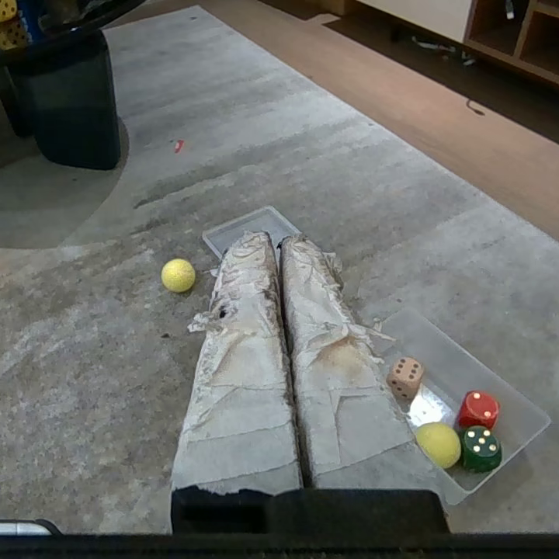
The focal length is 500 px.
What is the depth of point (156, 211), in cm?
118.3
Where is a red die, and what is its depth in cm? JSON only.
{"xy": [478, 408], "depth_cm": 71.9}
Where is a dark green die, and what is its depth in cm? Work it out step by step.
Location: (481, 449)
Edge pixels: (479, 426), (482, 472)
Apparent span = √((482 - 479)² + (472 - 426)²) = 46 px
Real span ≈ 6.2 cm
Distance = focal length · real span / apparent span = 500 · 6.2 / 46 = 67.4 cm
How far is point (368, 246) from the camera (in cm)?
104.5
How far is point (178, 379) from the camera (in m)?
0.86
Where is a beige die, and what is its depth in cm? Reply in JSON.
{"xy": [405, 377], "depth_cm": 76.8}
